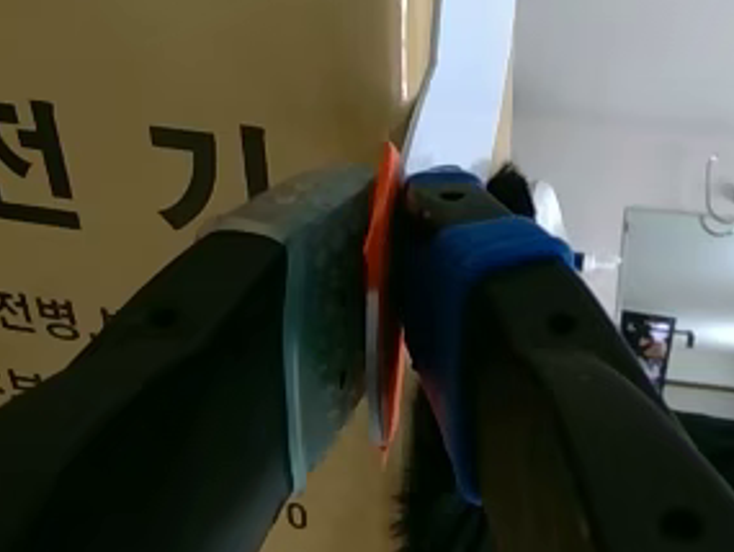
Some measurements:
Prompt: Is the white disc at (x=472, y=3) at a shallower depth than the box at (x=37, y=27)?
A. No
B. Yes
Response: A.

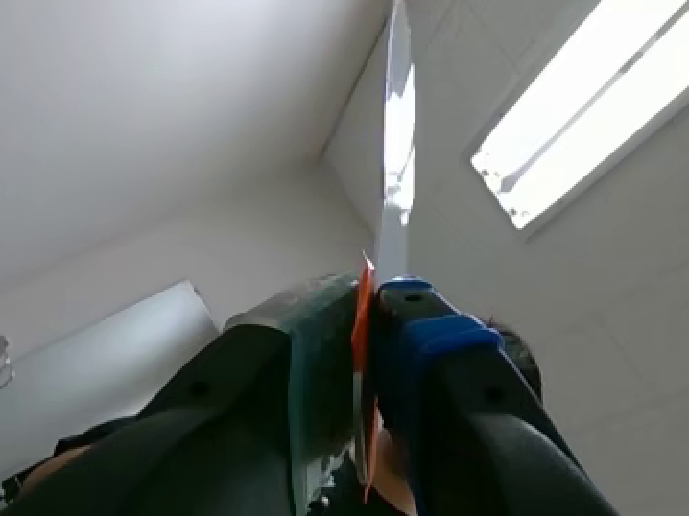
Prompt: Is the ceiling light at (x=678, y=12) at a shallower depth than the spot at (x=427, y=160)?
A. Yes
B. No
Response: A.

